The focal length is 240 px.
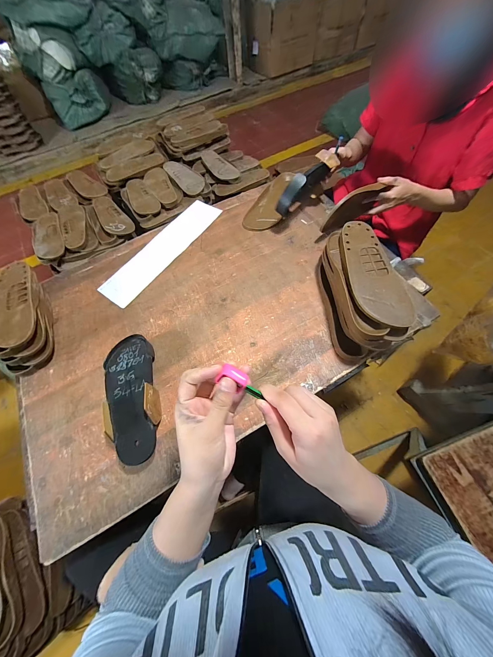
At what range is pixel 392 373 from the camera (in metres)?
1.048

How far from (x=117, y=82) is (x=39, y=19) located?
481 mm

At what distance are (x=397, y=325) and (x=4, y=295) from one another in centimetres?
79.5

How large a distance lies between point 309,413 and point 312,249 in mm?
503

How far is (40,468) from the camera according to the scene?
43.7 centimetres

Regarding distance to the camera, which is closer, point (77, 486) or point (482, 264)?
point (77, 486)

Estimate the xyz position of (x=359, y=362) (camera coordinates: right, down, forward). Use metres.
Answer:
(0.234, 0.070, 0.495)

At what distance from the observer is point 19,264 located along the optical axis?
0.557 meters

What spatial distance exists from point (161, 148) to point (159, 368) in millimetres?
1199

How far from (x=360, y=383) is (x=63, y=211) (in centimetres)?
141.2

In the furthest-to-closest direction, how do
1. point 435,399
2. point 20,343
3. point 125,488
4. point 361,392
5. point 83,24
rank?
point 83,24, point 361,392, point 435,399, point 20,343, point 125,488

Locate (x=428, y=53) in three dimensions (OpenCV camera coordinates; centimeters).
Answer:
(43.9, -66.4, 57.0)

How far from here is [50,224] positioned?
893 millimetres

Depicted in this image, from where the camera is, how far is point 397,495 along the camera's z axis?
289mm

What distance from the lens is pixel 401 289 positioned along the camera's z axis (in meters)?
0.441

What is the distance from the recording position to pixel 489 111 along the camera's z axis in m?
0.559

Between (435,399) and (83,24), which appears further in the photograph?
(83,24)

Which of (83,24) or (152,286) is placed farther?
(83,24)

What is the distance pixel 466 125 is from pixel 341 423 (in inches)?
39.19

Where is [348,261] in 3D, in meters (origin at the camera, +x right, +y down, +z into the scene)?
(0.205, -0.135, 0.481)

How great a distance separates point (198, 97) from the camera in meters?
2.016

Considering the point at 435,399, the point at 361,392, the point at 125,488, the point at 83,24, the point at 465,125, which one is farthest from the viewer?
the point at 83,24

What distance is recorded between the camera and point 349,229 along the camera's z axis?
51.8 cm
